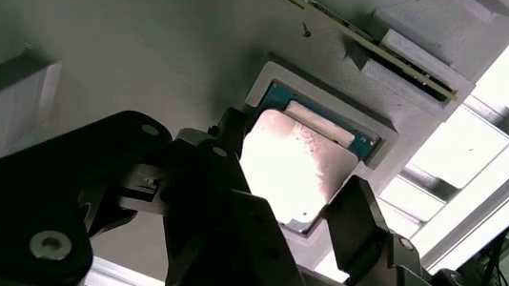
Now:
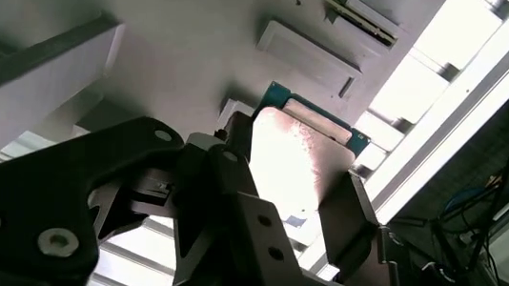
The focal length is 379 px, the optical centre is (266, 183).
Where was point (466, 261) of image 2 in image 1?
[477, 283]
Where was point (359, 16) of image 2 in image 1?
[401, 59]
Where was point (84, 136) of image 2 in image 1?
on the gripper
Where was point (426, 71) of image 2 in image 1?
[481, 124]
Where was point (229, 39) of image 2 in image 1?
[208, 83]
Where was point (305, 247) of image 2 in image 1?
out of view
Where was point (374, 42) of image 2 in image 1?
[421, 95]
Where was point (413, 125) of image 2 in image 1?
[457, 190]
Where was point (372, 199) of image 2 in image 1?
hidden
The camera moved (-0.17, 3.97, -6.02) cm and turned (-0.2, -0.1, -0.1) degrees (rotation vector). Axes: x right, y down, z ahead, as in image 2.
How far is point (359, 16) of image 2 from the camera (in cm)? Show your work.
In image 1: (401, 59)
Lens distortion: small
Without the rotation = (401, 59) rotated by (0.2, 0.1, 0.1) degrees = (402, 58)
Parallax in x = 402 - 359 = 43 px
Pixels from centre = 402 - 266 = 136 px
Depth = (focal length * move right - pixels from centre * move ahead) / parallax = (379 * (-0.17) - 136 * (-6.02)) / 43 = (-64.43 - (-818.72)) / 43 = 754.29 / 43 = 17.5 cm
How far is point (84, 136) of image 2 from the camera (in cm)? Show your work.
In image 1: it moves with the camera, so can't triangulate
Depth by eye ≈ 9.5 cm
